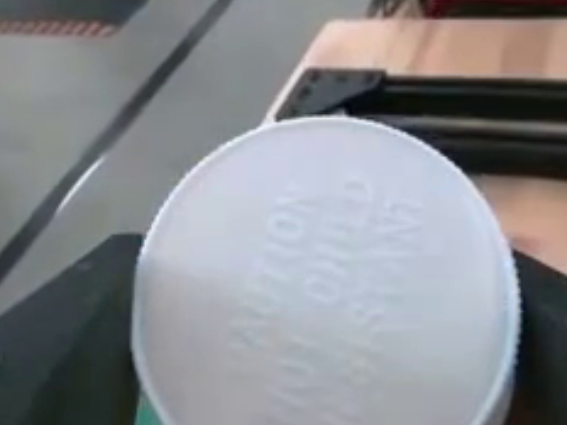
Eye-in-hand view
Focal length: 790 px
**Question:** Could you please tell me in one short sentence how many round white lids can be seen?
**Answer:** There is one round white lid.

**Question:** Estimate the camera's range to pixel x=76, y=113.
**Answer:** 231.0 cm

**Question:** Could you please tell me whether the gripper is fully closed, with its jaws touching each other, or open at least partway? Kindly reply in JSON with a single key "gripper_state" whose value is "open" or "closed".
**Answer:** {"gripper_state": "open"}

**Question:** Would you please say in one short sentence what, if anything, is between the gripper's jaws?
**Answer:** A round white cap with raised lettering is between the jaws.

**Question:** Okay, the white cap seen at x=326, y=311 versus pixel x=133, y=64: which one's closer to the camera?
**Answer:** the white cap seen at x=326, y=311

